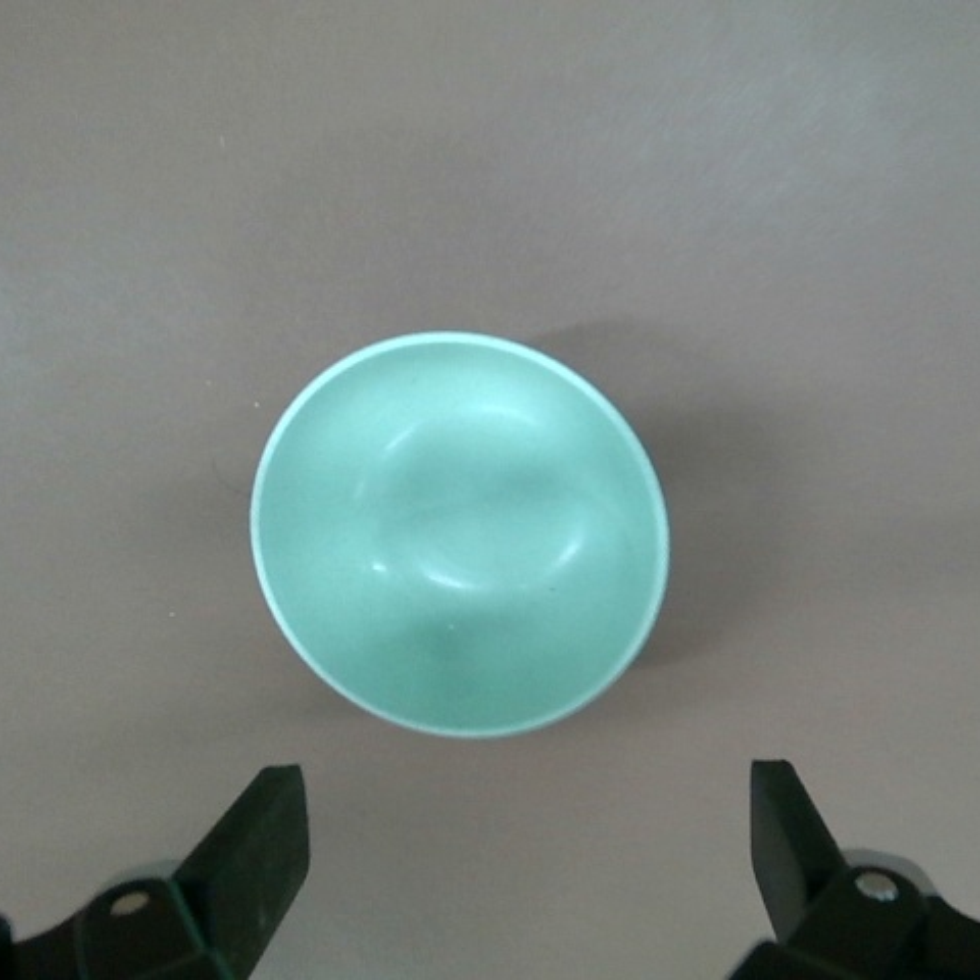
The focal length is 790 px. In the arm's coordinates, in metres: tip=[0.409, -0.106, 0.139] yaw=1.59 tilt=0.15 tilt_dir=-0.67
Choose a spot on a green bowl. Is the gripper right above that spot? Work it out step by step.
Green bowl: pixel (460, 509)
Going straight down, the gripper lands at: (579, 584)
Offset right in the picture: about -0.044 m
Offset up in the picture: about 0.025 m
Picture right, in the arm's axes = (cos(yaw), sin(yaw)) = (cos(1.59), sin(1.59)) = (-0.019, 1.000)
Picture up, in the arm's axes = (-sin(yaw), cos(yaw)) = (-1.000, -0.019)
Move = offset right * picture right + offset up * picture up = -0.044 * (-0.019, 1.000) + 0.025 * (-1.000, -0.019) = (-0.024, -0.044) m
Target = tip + move = (0.409, -0.106) + (-0.024, -0.044) = (0.385, -0.150) m
Length of the move = sqrt((-0.024)^2 + (-0.044)^2) = 0.050 m
Lined up (within 0.02 m)? 0.050 >= 0.02, so no
